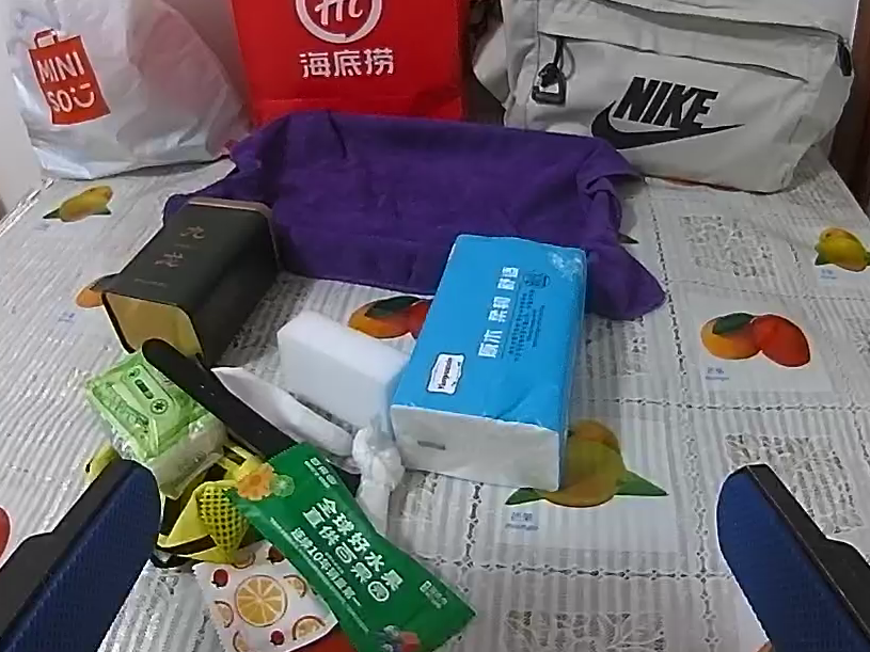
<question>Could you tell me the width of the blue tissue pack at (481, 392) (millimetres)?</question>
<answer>approximately 87 millimetres</answer>
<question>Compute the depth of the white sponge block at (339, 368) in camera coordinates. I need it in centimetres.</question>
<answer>approximately 36.9 centimetres</answer>
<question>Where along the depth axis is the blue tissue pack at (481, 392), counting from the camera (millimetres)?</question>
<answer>approximately 333 millimetres</answer>
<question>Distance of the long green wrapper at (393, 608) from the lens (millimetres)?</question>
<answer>approximately 285 millimetres</answer>
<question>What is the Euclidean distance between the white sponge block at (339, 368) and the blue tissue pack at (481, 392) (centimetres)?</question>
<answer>approximately 8.6 centimetres</answer>
